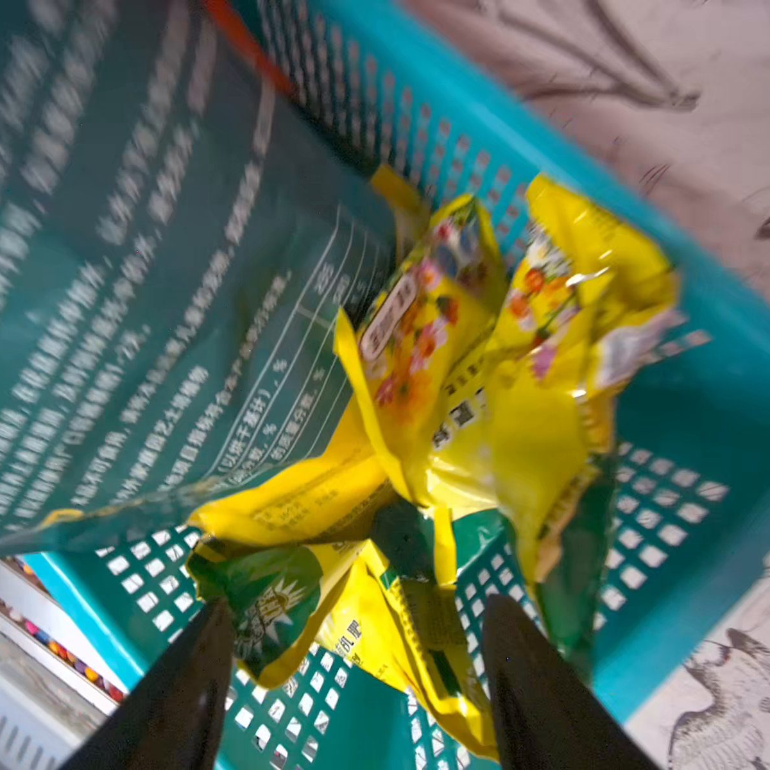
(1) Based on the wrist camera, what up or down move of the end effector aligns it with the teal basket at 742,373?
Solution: Up: 0.018 m
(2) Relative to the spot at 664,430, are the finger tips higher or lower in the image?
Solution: Lower
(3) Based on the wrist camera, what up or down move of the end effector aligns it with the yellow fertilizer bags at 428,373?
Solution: Up: 0.013 m
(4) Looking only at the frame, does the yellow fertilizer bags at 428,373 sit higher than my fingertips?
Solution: Yes
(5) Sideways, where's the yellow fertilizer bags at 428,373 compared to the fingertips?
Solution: Right: 0.025 m
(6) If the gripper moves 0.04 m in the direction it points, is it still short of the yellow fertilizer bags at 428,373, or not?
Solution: Yes
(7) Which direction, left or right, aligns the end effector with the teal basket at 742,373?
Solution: Right
